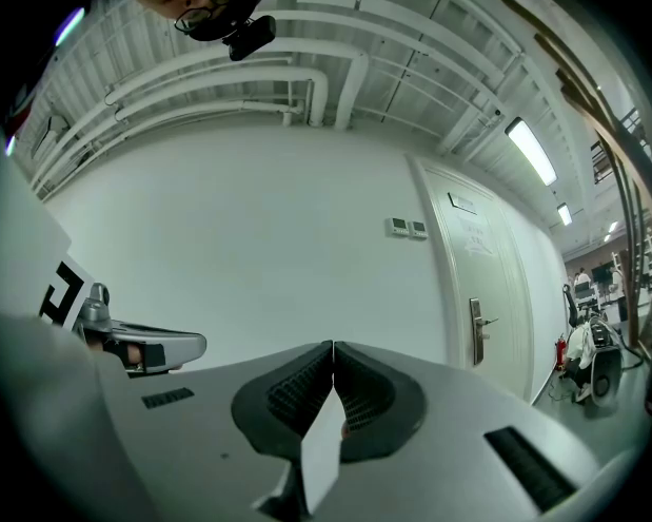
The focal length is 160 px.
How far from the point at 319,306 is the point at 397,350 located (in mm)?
335

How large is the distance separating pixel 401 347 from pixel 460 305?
38.2 centimetres

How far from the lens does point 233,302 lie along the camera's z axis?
48.1 centimetres

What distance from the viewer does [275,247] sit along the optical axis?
56.3 cm

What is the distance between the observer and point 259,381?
5.5 centimetres

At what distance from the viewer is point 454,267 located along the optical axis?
2.172ft

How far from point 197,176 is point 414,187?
3.874 ft

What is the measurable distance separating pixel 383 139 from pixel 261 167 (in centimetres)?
89.1

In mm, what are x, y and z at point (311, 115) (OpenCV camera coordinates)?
(-104, -940, 816)

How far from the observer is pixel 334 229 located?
0.627m

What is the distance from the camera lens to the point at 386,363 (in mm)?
69

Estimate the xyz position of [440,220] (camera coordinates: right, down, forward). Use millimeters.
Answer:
(624, -220, 737)

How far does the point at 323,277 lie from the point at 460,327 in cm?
66.7

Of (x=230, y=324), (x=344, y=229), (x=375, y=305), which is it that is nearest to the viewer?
(x=230, y=324)

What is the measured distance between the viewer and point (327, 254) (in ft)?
1.922

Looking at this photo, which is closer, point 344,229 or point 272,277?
point 272,277

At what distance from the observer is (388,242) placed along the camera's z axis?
25.63 inches

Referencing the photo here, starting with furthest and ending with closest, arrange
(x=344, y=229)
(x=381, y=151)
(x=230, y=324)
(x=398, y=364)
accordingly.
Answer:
(x=381, y=151), (x=344, y=229), (x=230, y=324), (x=398, y=364)

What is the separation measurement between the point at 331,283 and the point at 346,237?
0.194 metres

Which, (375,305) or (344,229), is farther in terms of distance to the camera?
(344,229)

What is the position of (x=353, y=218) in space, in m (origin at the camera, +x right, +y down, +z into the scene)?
(0.116, -0.180, 0.660)

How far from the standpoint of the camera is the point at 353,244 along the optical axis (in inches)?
24.38

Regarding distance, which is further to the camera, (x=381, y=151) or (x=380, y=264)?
(x=381, y=151)
